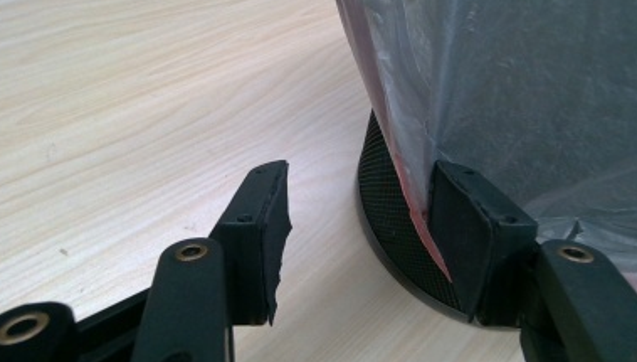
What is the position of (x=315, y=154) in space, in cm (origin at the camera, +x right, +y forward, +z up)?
(-0.2, 29.0, 2.1)

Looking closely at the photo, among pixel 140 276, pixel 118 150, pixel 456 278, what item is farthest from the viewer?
pixel 118 150

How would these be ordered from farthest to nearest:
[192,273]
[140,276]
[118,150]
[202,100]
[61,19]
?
1. [61,19]
2. [202,100]
3. [118,150]
4. [140,276]
5. [192,273]

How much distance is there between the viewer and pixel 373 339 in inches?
8.57

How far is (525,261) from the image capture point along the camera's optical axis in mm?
75

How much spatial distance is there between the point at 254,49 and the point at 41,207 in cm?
21.9

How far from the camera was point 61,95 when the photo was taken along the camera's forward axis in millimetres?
294

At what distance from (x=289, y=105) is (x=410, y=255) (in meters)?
0.167

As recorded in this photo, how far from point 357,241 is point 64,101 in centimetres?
25.1

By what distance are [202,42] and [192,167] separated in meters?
0.149

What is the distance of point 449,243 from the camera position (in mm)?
94

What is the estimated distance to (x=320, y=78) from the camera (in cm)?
34.3

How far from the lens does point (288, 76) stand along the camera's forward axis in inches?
13.35

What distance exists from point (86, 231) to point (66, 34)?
0.692 feet

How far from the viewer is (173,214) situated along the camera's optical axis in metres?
0.246

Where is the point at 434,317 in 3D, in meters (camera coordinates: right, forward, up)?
(0.073, 0.229, -0.086)

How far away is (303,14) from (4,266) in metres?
0.342

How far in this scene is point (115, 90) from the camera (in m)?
0.303

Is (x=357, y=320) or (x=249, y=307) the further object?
(x=357, y=320)

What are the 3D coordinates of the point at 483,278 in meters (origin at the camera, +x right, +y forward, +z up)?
(0.036, 0.078, -0.021)

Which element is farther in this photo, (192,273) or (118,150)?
(118,150)

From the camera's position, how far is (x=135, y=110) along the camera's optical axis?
0.294 m
